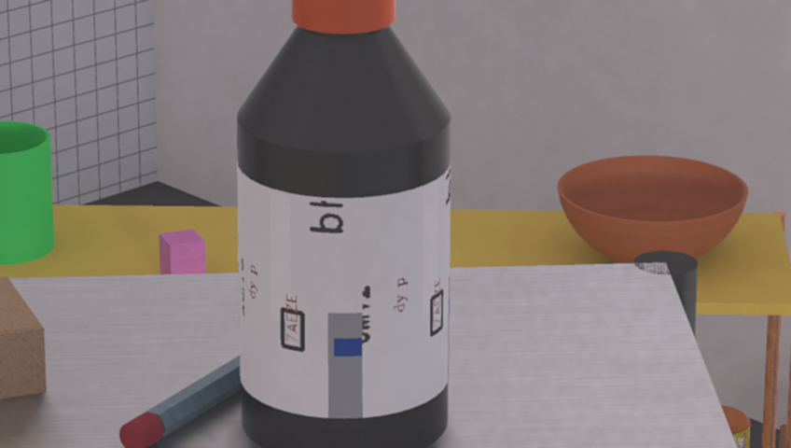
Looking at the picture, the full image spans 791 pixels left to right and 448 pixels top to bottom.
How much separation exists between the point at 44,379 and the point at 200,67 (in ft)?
13.740

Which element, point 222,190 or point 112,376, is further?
point 222,190

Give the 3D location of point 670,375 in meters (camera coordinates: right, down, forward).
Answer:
(0.086, 0.047, 1.055)

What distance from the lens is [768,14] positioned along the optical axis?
14.185ft

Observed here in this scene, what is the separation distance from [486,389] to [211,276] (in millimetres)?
128

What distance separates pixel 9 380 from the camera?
1.034m

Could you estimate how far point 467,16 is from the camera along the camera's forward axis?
15.544 ft

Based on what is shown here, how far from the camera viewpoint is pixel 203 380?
102.9 centimetres

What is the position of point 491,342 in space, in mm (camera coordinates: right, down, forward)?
(31, 38, 1079)

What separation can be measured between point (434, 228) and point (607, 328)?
12.6 centimetres

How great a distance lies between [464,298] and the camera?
3.651 feet

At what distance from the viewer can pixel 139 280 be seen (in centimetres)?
112.6

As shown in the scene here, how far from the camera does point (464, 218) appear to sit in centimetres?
284.4

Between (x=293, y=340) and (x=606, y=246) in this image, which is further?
(x=606, y=246)

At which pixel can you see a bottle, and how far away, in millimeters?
(343, 238), 968 millimeters

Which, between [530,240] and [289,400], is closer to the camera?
[289,400]

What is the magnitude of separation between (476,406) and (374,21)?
0.446ft

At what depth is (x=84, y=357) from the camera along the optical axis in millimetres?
1066
